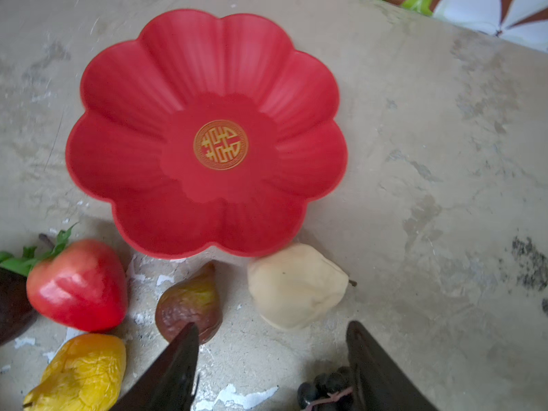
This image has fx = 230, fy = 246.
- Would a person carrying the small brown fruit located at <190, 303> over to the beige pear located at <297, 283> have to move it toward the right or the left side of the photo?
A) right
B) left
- A) right
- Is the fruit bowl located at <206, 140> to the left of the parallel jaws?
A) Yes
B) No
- A) Yes
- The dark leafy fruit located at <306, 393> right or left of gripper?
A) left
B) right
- B) right
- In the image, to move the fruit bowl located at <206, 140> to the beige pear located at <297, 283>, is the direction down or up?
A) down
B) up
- A) down
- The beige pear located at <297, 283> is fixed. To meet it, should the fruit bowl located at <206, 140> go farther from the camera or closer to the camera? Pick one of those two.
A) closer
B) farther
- A) closer
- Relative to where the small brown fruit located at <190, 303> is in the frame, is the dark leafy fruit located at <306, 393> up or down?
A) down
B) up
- A) down
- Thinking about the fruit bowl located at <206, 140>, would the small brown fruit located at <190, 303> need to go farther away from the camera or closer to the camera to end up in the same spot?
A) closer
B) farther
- B) farther
